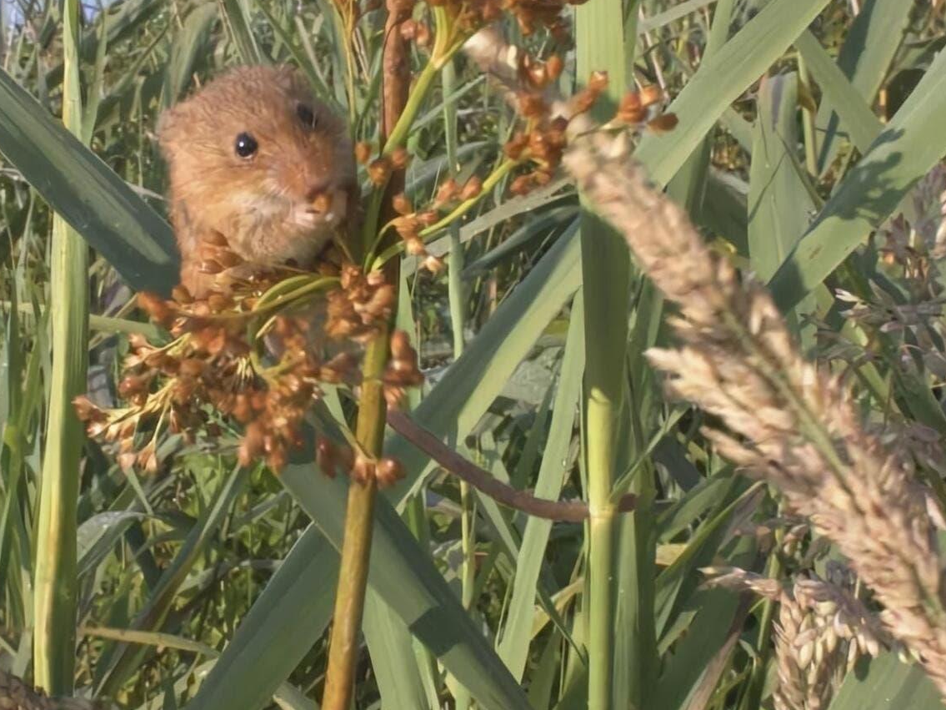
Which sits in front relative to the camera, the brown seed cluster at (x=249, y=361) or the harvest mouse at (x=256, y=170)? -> the brown seed cluster
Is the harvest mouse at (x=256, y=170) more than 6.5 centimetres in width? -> nope
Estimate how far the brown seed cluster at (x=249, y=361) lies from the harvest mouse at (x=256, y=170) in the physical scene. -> 5.9 centimetres
